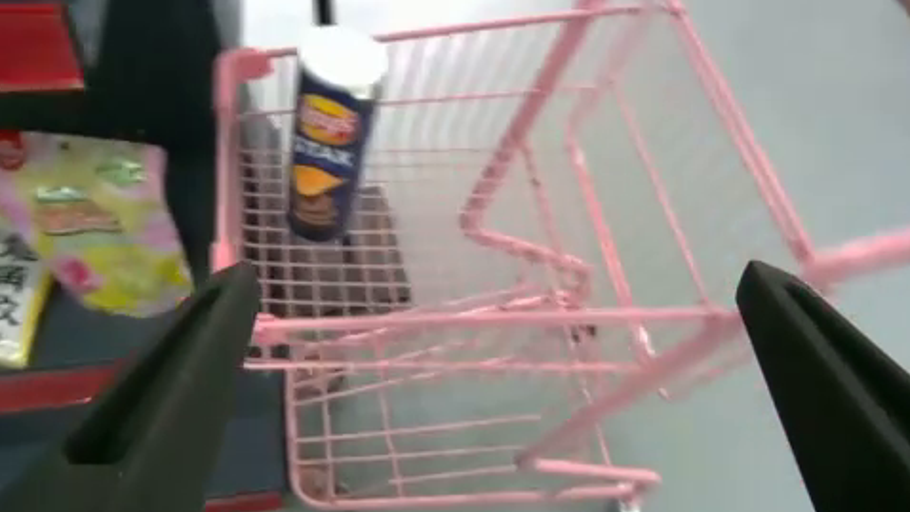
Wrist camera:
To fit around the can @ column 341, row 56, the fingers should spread 6.1 centimeters.
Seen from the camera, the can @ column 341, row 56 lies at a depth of 47.5 centimeters.
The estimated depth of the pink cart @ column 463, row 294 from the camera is 136.3 centimeters.
